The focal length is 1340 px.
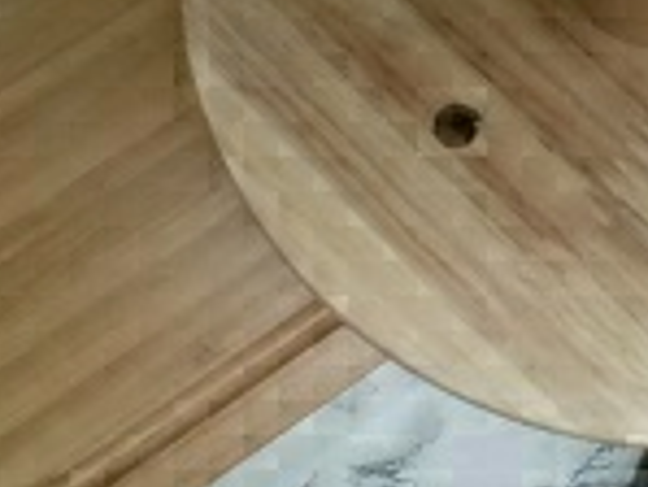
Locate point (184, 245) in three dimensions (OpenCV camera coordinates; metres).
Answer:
(-0.036, 0.000, 0.352)

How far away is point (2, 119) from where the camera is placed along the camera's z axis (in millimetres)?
349

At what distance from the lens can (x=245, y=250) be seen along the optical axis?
0.352 metres

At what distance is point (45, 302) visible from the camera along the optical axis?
0.352 metres

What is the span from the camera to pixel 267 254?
0.353m

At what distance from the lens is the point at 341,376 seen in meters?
0.353

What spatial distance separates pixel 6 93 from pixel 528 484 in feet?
0.578

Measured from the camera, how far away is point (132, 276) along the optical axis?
35.2 cm

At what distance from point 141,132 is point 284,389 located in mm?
76

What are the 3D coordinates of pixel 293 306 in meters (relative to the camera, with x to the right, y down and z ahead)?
(-0.008, 0.016, 0.353)

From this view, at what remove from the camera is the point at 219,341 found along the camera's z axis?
353 millimetres

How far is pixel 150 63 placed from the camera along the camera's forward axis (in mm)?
350

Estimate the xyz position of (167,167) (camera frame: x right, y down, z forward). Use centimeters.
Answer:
(-4.0, -2.0, 35.1)

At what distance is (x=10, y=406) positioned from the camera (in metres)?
0.352
